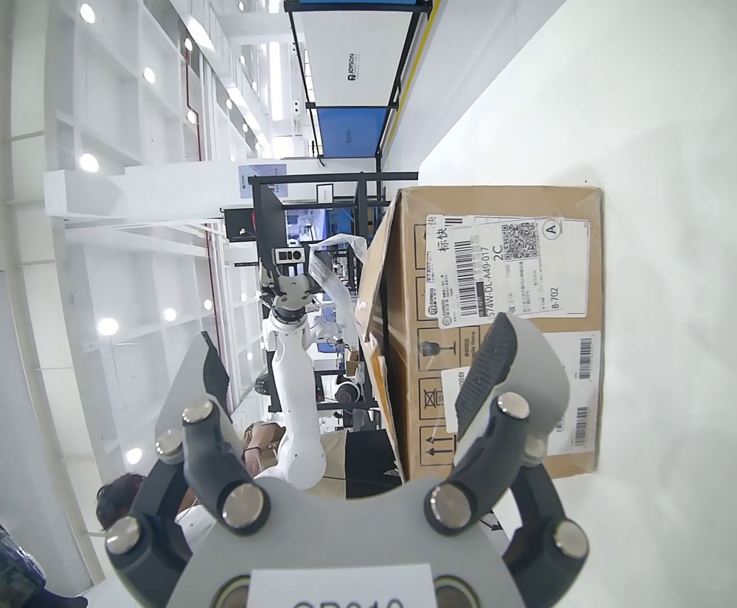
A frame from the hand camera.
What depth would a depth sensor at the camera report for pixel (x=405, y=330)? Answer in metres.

0.21 m

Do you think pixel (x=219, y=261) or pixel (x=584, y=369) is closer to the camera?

pixel (x=584, y=369)

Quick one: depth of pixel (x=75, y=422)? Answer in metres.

2.95 m

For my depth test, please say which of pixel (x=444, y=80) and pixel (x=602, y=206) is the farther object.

pixel (x=444, y=80)

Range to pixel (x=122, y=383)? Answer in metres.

3.81 m

